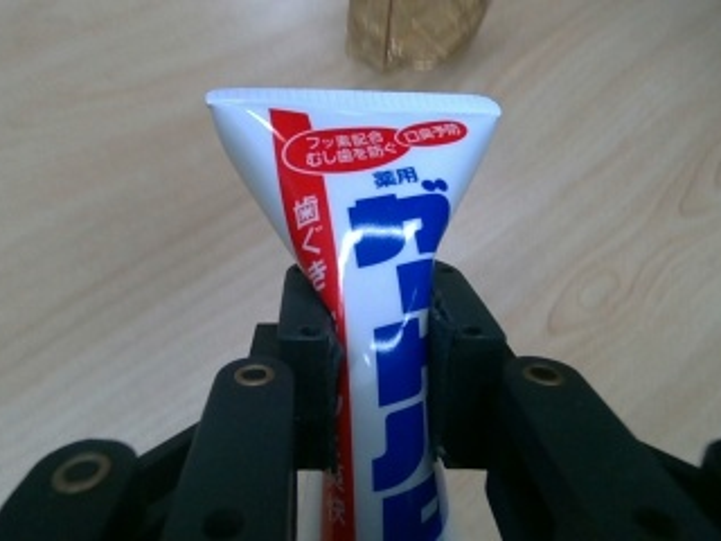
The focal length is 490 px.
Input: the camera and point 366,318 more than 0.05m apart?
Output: Yes
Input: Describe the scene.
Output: A black two-fingered gripper is squeezing a white toothpaste tube with a red stripe and blue Japanese lettering. Behind it, part of a brown object shows at the top edge, and everything is seen against a light wood-grain surface.
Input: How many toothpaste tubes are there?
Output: There is one toothpaste tube.
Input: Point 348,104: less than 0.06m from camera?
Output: No
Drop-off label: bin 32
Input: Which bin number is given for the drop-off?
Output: Bin 32
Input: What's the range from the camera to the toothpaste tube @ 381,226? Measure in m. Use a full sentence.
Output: Relative to the camera, the toothpaste tube @ 381,226 sits at a depth of 0.087m.
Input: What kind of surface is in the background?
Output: A light wood-grain surface
